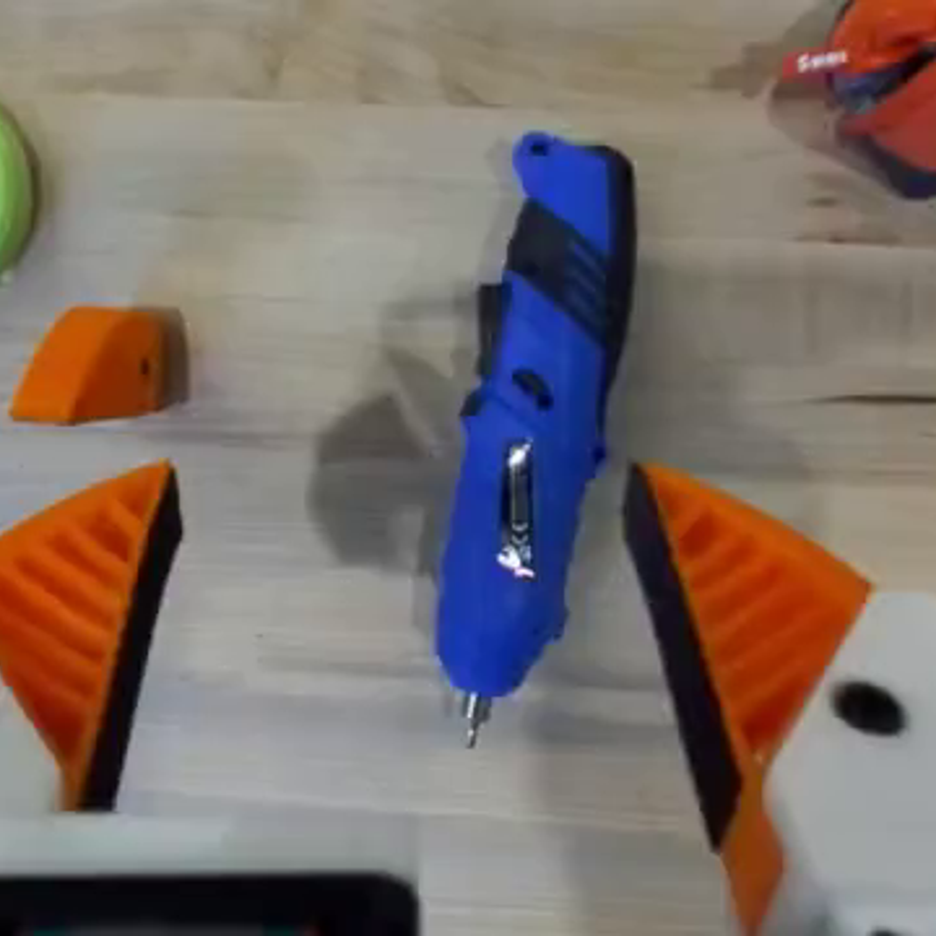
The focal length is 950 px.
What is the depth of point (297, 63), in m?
0.368
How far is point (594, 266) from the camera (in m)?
0.332
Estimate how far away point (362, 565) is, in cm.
38.5
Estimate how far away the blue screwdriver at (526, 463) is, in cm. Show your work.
Real size ≈ 21.8 cm
Edges: (484, 721), (580, 146)
Apparent size = √((580 - 484)² + (721 - 146)²) = 583 px
Depth = focal length · real size / apparent size = 950 · 21.8 / 583 = 35.5 cm
